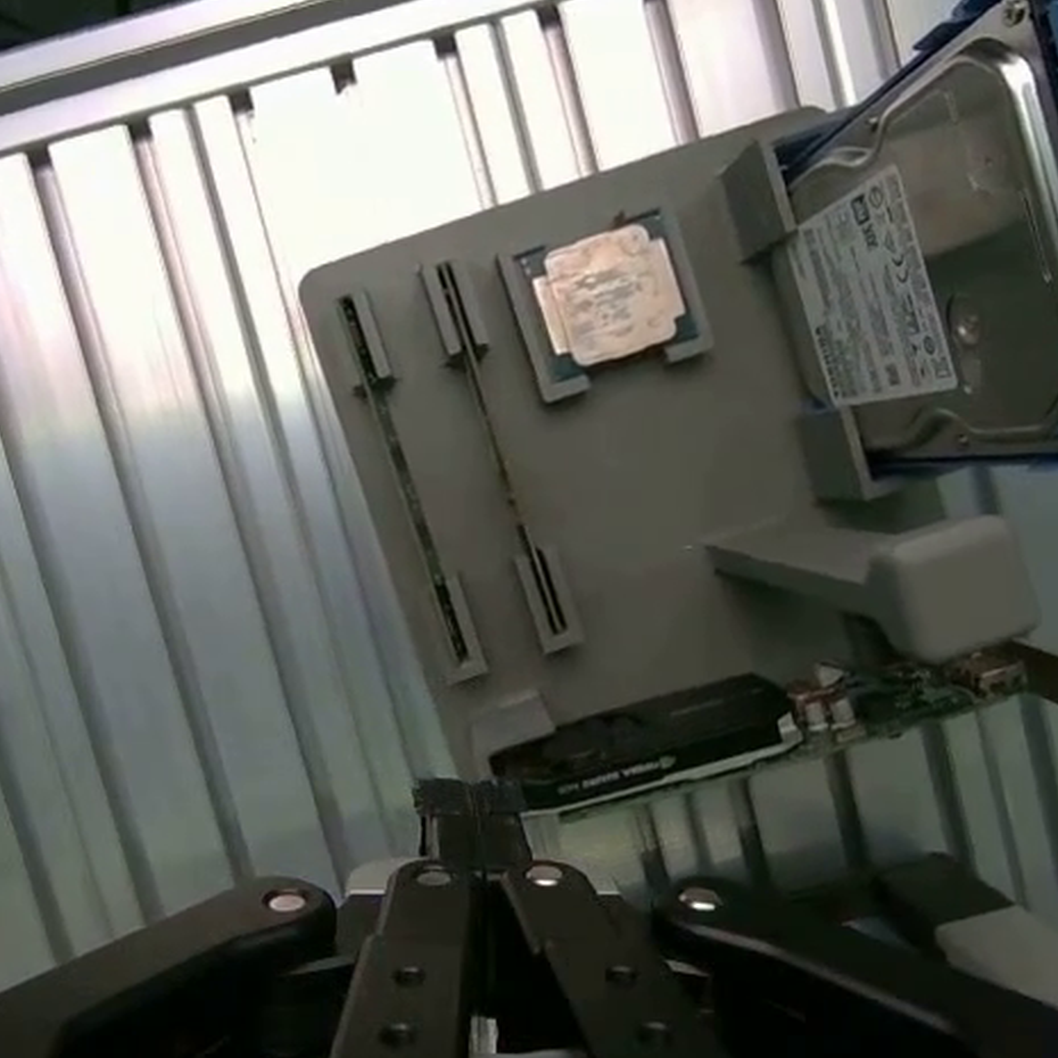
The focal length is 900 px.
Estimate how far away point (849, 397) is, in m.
0.30
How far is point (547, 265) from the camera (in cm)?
31.7
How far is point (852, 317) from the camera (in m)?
0.28
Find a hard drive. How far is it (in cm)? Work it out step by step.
Location: (936, 269)
Edges: (889, 89), (987, 456)
Size in pixels = sqrt((987 - 889)^2 + (456 - 89)^2) = 380 px
Real size ≈ 10.1 cm
Distance = focal length * real size / size in pixels = 900 * 10.1 / 380 = 23.9 cm
